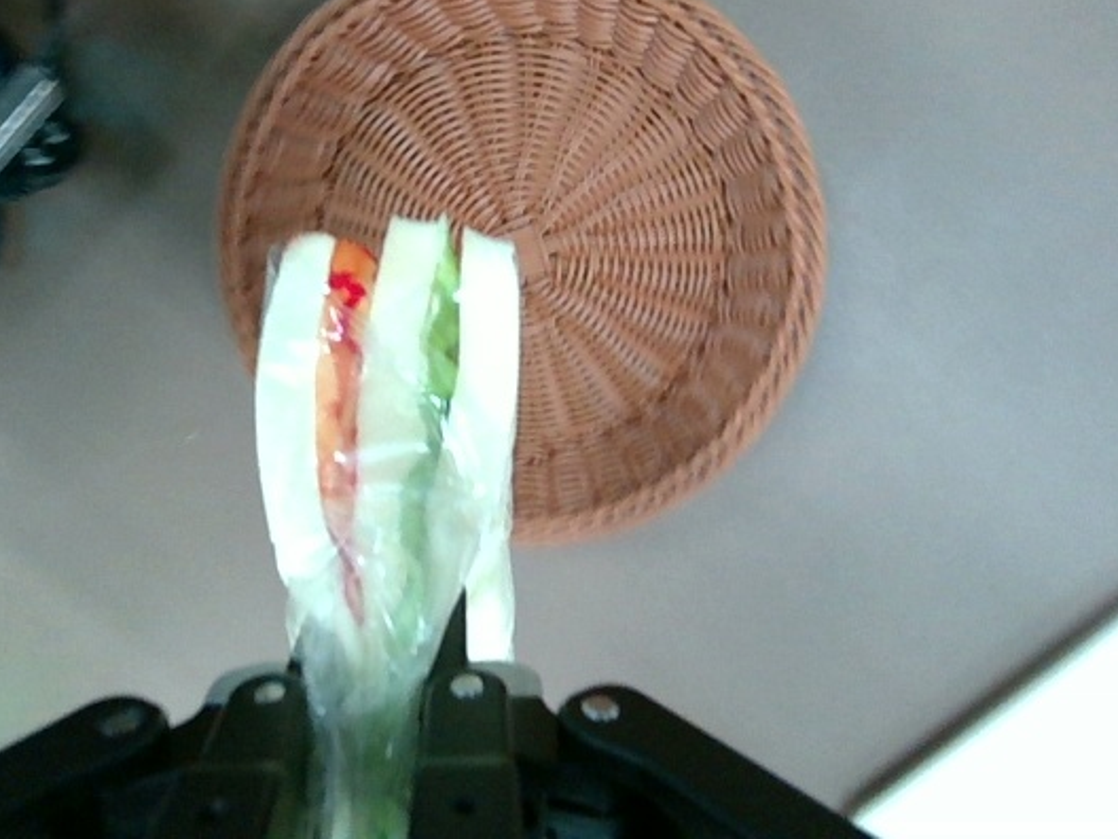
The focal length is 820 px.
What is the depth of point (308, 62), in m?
0.383
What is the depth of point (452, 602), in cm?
12.9
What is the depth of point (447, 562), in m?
0.129
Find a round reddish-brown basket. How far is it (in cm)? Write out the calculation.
Pixel: (545, 92)
Opposite edges: (280, 52), (789, 384)
Apparent size = √((789 - 280)² + (384 - 52)²) = 608 px
Real size ≈ 28.8 cm
Depth = focal length × real size / apparent size = 820 × 28.8 / 608 = 38.8 cm
